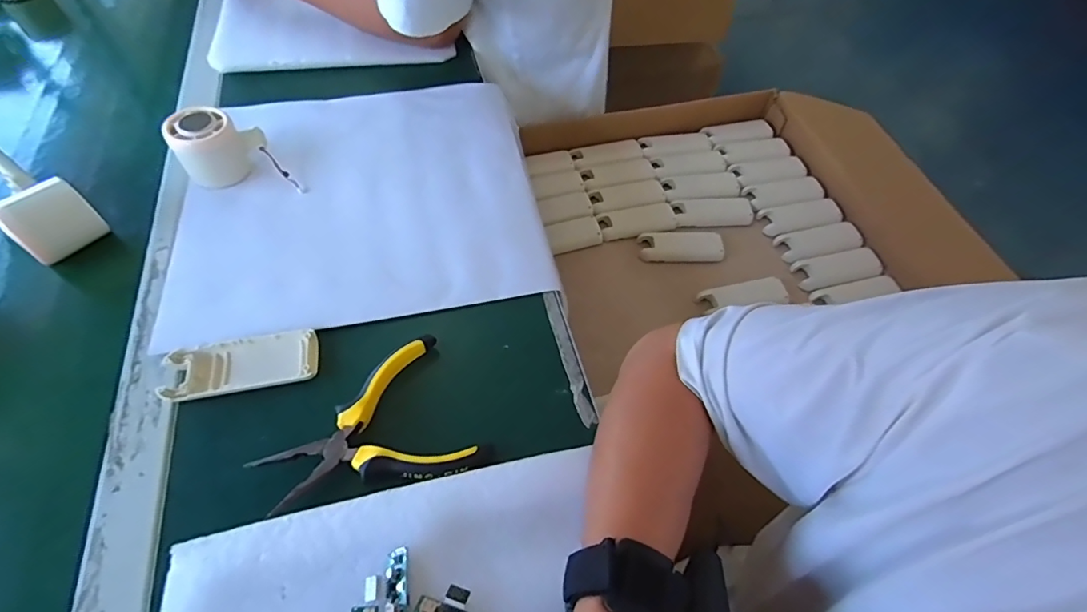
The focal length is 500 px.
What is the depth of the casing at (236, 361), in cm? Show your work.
Edge pixels: (156, 388), (318, 360)
Physical span across the view ≈ 12.3 cm
Span in pixels = √((318 - 156)² + (388 - 360)²) = 164 px
Distance from the camera = focal length × physical span / span in pixels = 500 × 12.3 / 164 = 37.5 cm
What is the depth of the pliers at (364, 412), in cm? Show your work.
Edge pixels: (435, 338), (266, 517)
Physical span across the view ≈ 17.0 cm
Span in pixels = √((435 - 266)² + (517 - 338)²) = 246 px
Distance from the camera = focal length × physical span / span in pixels = 500 × 17.0 / 246 = 34.6 cm
